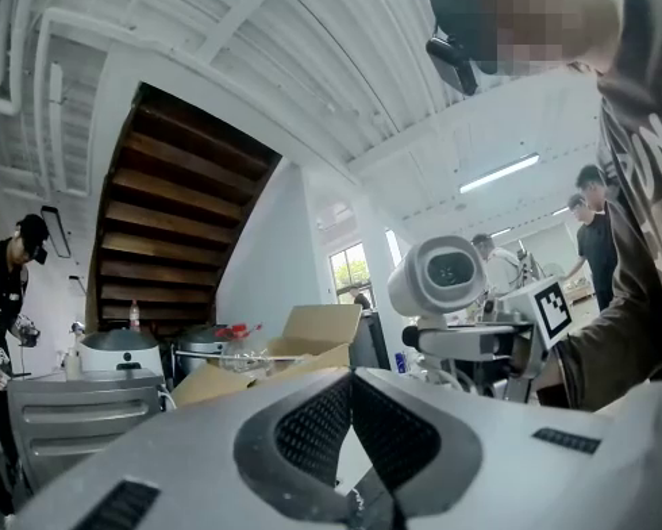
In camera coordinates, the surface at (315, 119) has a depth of 1.57 m.
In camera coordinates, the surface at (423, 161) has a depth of 2.20 m.
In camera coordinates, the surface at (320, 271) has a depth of 1.52 m.
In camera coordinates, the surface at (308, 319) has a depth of 1.35 m.
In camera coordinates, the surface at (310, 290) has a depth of 1.50 m.
